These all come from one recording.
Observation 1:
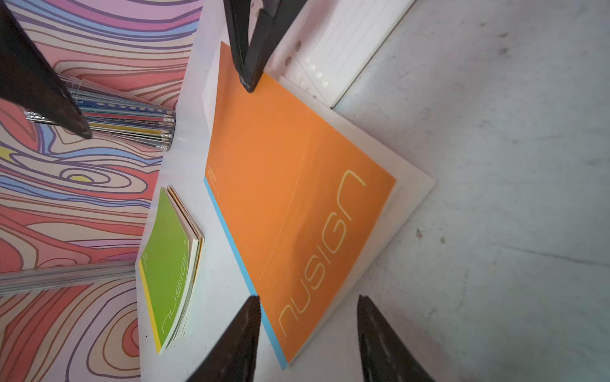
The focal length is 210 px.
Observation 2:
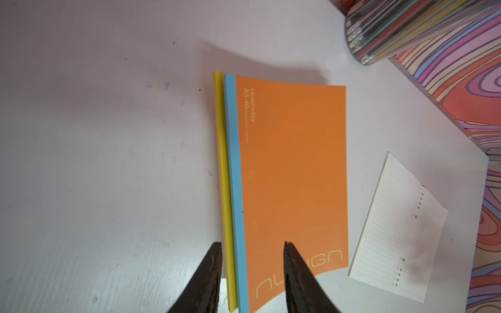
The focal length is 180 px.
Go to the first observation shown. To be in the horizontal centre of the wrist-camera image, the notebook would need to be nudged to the right.
